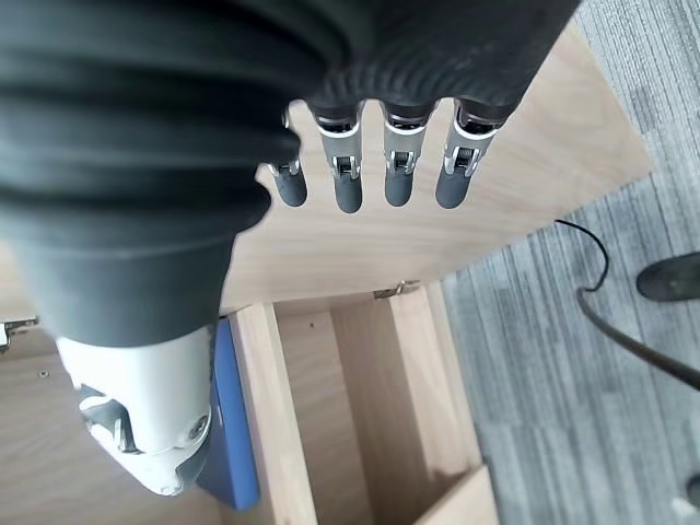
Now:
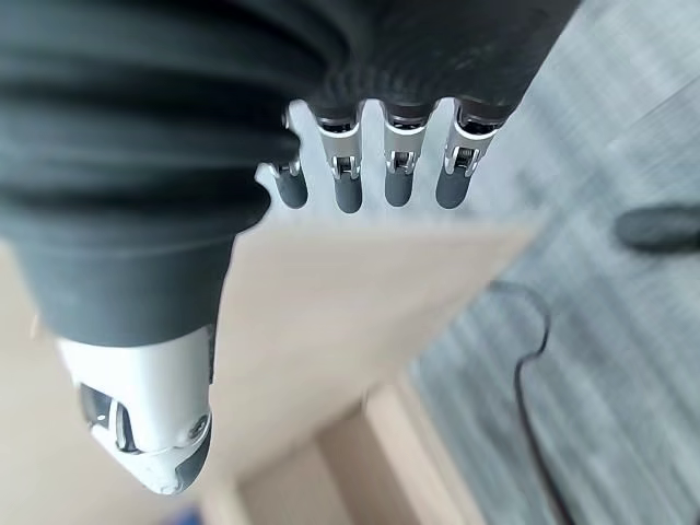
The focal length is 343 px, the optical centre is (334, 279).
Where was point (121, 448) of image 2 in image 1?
on the gripper
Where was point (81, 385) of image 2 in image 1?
on the gripper
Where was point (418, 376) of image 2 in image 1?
[454, 287]
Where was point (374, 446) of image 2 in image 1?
[390, 338]
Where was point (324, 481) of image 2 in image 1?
[332, 359]
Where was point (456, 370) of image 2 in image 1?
[496, 288]
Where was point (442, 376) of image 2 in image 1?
[479, 291]
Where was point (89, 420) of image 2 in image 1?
on the gripper
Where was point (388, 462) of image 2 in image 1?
[400, 354]
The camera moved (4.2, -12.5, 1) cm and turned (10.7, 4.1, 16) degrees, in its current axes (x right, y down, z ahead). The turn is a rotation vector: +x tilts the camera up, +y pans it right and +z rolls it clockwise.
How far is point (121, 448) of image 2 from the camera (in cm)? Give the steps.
In image 1: it moves with the camera, so can't triangulate
Estimated depth ≈ 6.2 cm
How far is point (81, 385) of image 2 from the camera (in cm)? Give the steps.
In image 1: it moves with the camera, so can't triangulate
Estimated depth ≈ 5.8 cm
